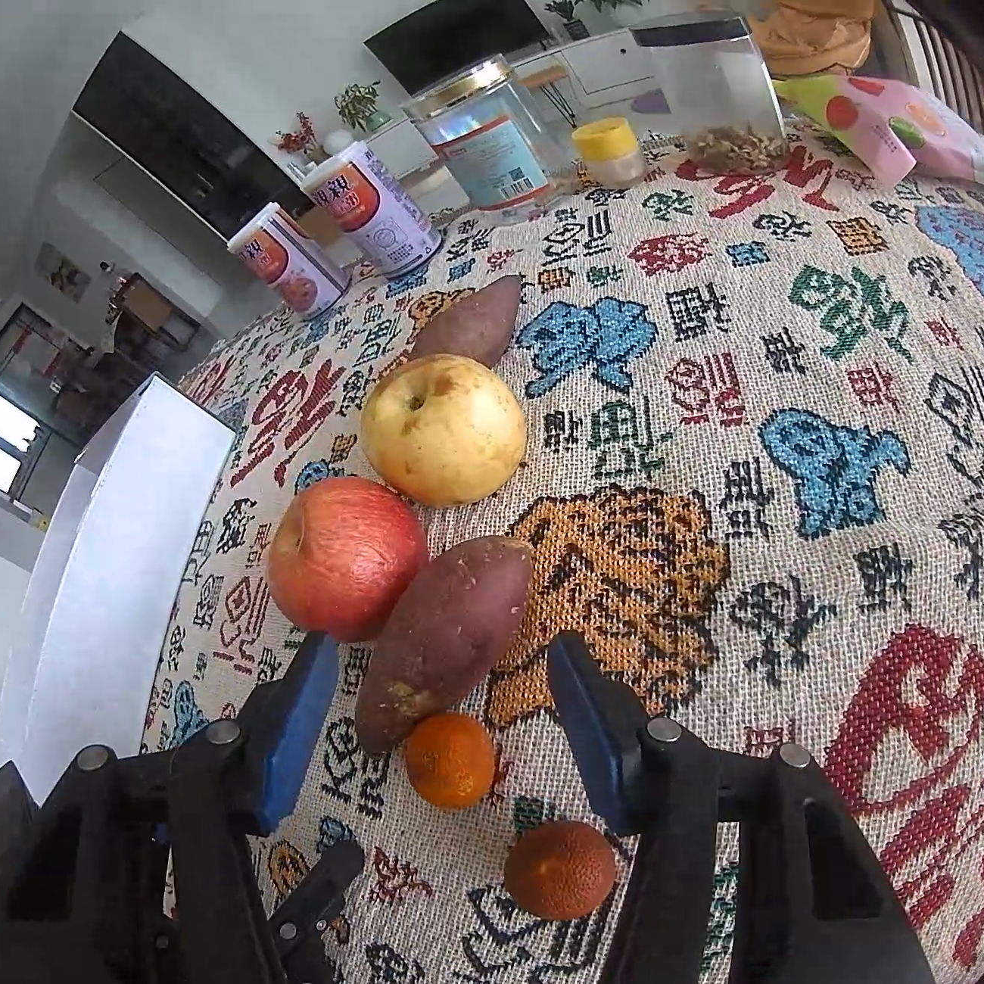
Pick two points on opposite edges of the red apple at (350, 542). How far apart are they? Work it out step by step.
True size ≈ 6.4 cm
Opposite edges: (295, 625), (387, 489)
Size in pixels = √((387 - 295)² + (625 - 489)²) = 164 px
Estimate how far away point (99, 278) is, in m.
3.14
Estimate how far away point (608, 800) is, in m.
0.07
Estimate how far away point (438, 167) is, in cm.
193.2
